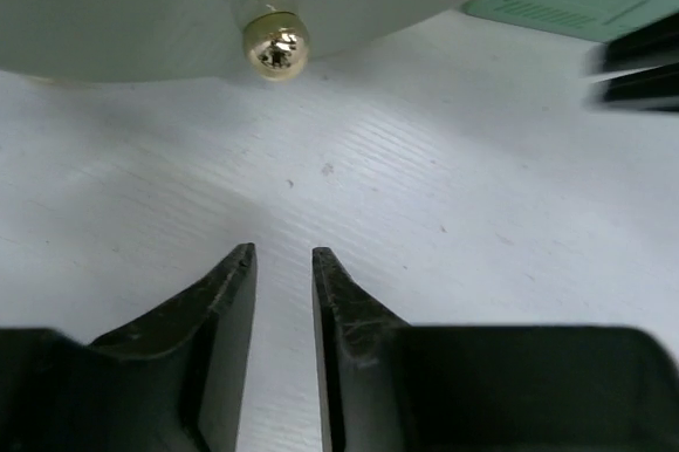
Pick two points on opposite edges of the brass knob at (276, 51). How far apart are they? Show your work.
Physical size ≈ 2.1 cm
Edge pixels: (276, 13), (276, 80)
Size in the image = 80 - 13 = 67 px
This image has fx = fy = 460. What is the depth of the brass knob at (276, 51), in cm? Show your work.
Distance from the camera = focal length * physical size / size in the image = 460 * 2.1 / 67 = 14.4 cm
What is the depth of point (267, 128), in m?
0.211
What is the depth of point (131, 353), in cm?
6.6
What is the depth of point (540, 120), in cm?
25.8
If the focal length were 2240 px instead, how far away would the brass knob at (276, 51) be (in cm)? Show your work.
Distance from the camera = focal length * physical size / size in the image = 2240 * 2.1 / 67 = 70.2 cm
